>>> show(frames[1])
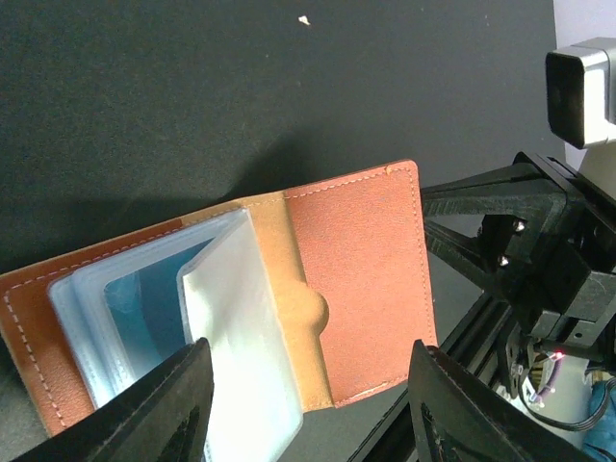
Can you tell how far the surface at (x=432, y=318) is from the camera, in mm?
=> roughly 177 millimetres
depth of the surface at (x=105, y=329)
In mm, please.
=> roughly 104 millimetres
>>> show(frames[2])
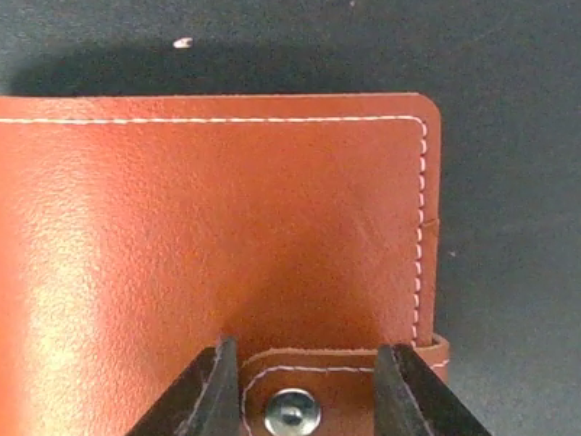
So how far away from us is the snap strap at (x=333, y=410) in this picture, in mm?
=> roughly 96 millimetres
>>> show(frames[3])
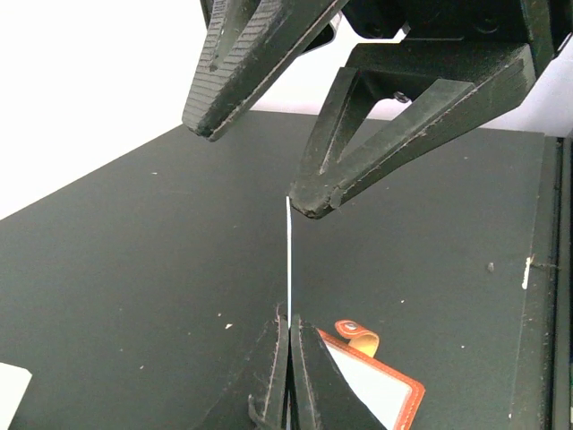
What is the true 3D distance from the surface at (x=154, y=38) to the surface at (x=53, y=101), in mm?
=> roughly 245 millimetres
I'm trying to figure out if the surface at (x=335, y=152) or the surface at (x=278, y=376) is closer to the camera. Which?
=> the surface at (x=278, y=376)
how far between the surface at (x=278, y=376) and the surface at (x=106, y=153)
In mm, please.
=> roughly 741 millimetres
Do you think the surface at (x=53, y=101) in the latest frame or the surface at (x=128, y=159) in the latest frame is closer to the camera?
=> the surface at (x=53, y=101) in the latest frame
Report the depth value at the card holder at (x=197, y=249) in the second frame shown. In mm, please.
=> roughly 95 millimetres
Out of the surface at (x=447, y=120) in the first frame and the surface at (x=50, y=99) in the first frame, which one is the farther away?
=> the surface at (x=447, y=120) in the first frame
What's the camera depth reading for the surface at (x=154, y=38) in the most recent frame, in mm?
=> roughly 717 millimetres
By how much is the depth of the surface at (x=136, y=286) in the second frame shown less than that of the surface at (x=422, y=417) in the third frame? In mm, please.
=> 140 millimetres
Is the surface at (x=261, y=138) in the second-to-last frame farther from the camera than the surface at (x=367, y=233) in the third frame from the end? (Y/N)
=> N
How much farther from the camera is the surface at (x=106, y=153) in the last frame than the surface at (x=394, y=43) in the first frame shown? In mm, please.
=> 462 millimetres
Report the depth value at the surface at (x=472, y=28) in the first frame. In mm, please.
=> roughly 313 millimetres
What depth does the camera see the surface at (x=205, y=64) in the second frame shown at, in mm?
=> roughly 104 millimetres
